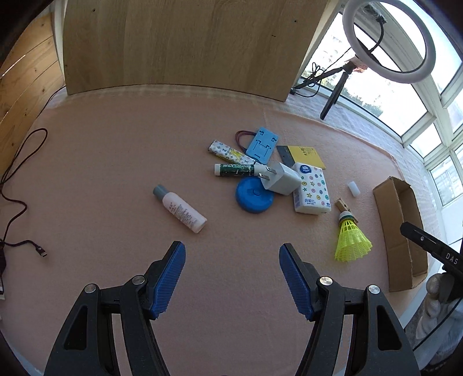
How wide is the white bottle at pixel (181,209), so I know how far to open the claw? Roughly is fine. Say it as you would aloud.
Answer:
two centimetres
